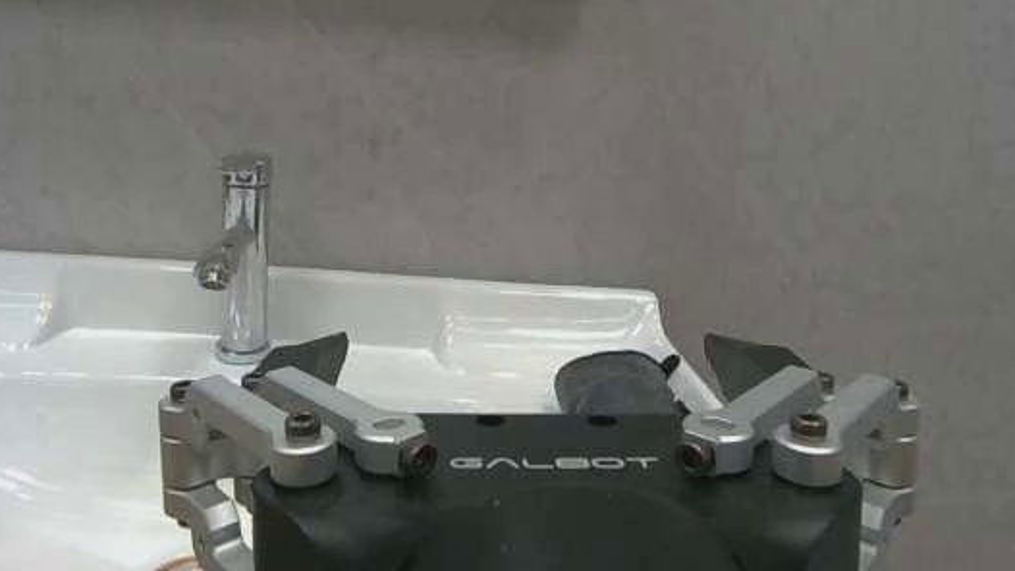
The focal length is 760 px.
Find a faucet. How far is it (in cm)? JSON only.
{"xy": [232, 267], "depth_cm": 59.2}
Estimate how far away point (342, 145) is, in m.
0.761
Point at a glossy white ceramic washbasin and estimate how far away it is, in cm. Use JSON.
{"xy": [29, 363], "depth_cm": 66.6}
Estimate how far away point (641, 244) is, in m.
0.805
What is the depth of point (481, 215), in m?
0.784
